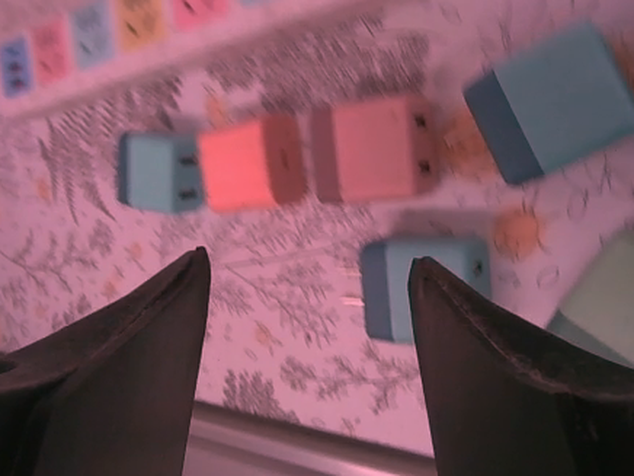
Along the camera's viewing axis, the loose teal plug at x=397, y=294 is 0.223 m out.
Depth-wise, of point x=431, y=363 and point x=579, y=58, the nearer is point x=431, y=363.
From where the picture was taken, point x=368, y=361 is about 0.271 m away.
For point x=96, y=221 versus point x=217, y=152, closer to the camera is point x=217, y=152.
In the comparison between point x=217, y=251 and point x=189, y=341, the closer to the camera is point x=189, y=341.
